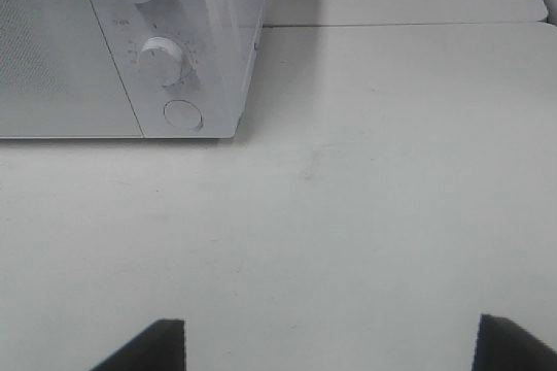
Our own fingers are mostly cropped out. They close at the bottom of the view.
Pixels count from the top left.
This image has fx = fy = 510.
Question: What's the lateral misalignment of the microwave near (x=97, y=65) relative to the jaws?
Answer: left: 20.0 cm

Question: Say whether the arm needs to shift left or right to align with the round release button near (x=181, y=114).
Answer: left

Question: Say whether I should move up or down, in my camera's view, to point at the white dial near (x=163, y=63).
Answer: up

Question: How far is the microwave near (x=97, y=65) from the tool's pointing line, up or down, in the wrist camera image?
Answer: up: 3.7 cm

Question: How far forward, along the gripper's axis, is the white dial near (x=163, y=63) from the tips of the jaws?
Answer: 36.0 cm

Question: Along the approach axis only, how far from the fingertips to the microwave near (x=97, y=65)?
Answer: 38.6 cm

